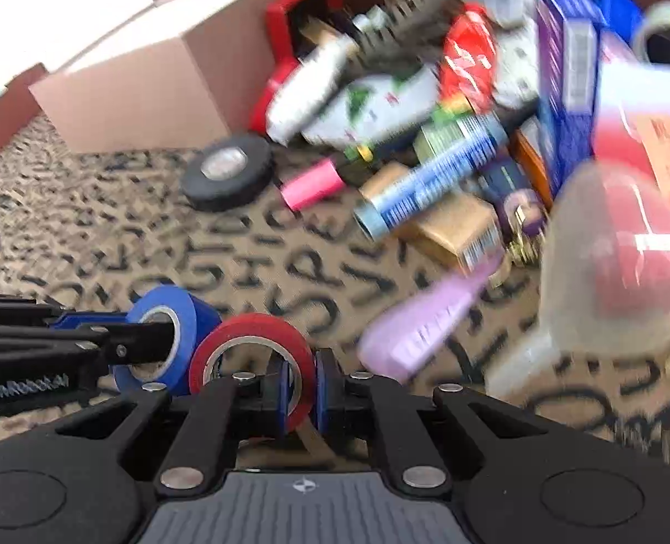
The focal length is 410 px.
Find the depth of the spot at pixel (x=487, y=455). Answer in a sentence.
I'd estimate 6.2 centimeters.
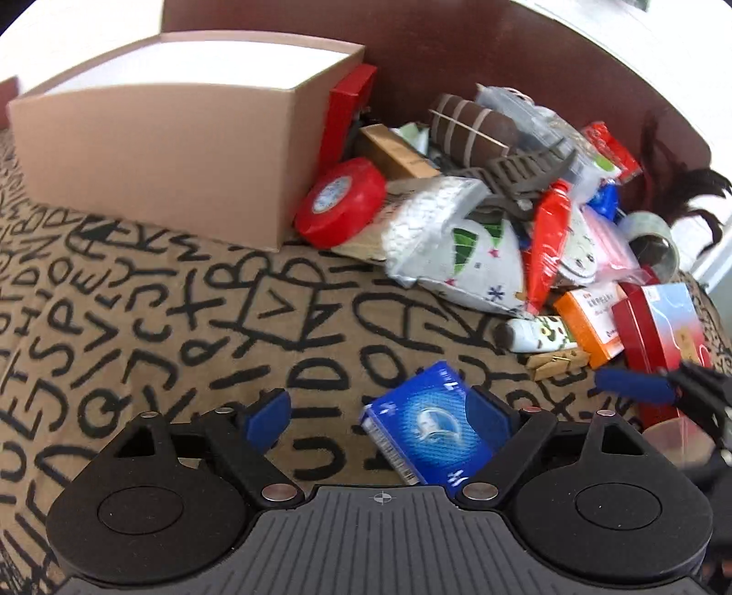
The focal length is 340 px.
Find the depth of the spot at pixel (x=359, y=385). Answer in a sentence.
I'd estimate 19.2 centimeters.
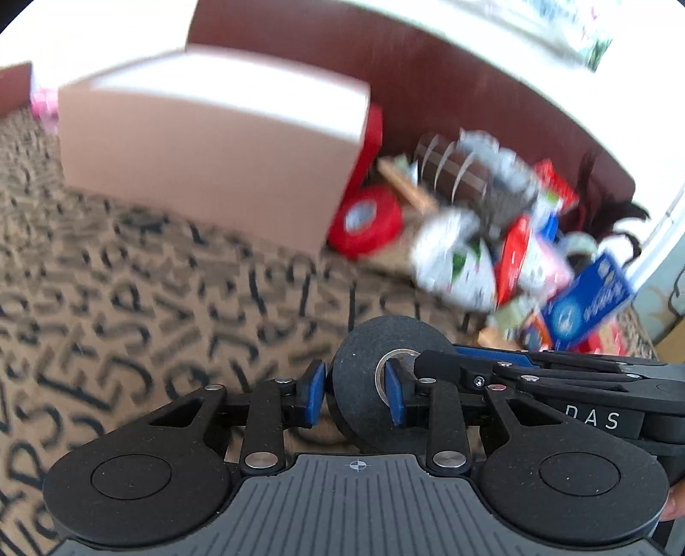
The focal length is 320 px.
Find the depth of the spot at pixel (x=453, y=483). Answer in a sentence.
I'd estimate 5.3 centimeters.
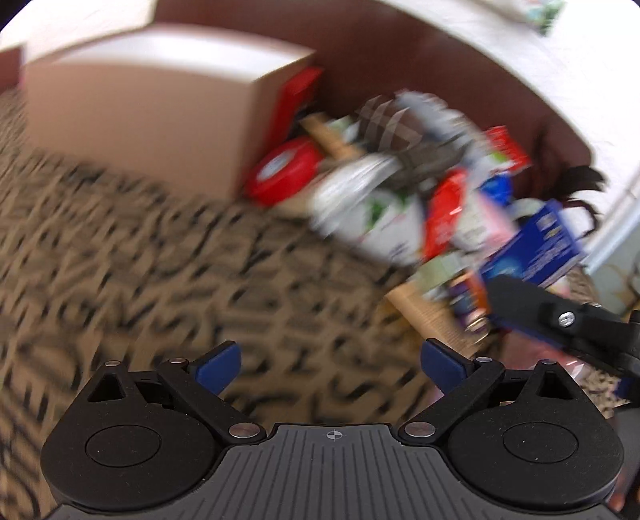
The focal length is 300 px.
Find the depth of the spot at pixel (x=313, y=179). Answer in a sentence.
I'd estimate 25.5 centimeters.
